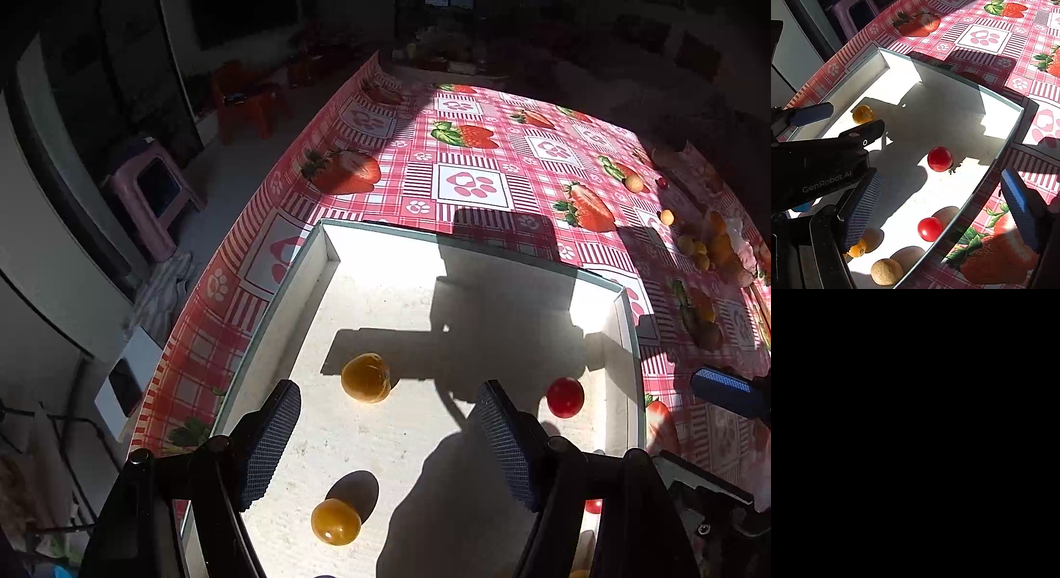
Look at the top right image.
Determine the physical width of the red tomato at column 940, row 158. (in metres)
Close to 0.023m.
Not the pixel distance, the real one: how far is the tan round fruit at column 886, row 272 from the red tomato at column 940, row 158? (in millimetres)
About 109mm.
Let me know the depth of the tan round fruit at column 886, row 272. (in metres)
That's 0.114m.
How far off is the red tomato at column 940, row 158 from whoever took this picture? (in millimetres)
The depth is 164mm.
